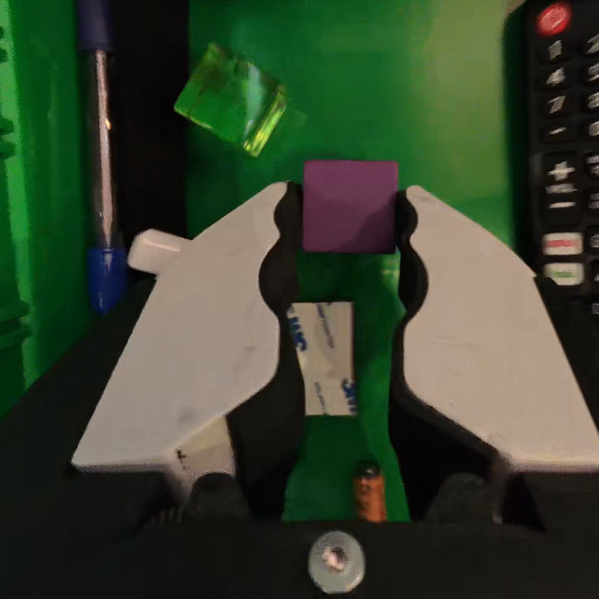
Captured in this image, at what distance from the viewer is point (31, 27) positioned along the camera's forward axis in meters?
0.129

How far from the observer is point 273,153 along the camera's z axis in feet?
0.559

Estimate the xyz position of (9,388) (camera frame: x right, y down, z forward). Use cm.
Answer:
(-6.9, 1.9, 13.2)

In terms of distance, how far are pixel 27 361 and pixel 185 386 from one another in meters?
0.080

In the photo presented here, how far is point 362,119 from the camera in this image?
16.5 centimetres

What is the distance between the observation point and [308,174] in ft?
0.415

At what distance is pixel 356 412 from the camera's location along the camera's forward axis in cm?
18.2

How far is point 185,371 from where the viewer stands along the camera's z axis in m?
0.079

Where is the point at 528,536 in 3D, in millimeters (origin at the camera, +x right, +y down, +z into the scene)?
(25, 24, 54)

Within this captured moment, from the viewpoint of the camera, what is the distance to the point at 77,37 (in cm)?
14.7

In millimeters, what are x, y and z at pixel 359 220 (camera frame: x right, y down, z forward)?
(17, -22, 127)

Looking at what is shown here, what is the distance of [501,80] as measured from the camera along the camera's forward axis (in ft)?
0.517

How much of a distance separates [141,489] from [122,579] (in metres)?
0.012

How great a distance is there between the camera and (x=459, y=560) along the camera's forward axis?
53 millimetres
